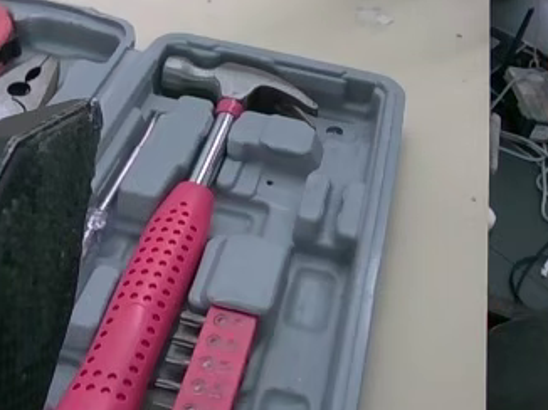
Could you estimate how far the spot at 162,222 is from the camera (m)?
0.237 meters

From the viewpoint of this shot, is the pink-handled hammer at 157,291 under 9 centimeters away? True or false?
False

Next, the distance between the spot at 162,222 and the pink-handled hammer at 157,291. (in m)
0.029 meters

